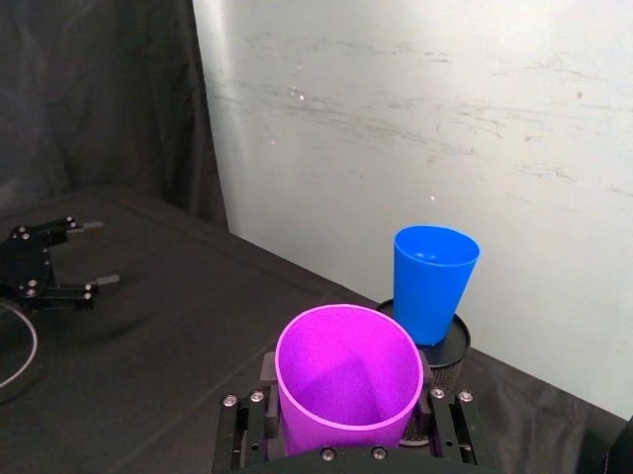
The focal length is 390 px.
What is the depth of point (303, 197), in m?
0.932
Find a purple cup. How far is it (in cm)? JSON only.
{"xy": [348, 365], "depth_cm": 16.9}
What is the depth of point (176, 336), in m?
0.441
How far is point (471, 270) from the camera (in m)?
0.277
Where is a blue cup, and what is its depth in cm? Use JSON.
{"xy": [440, 256], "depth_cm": 32.3}
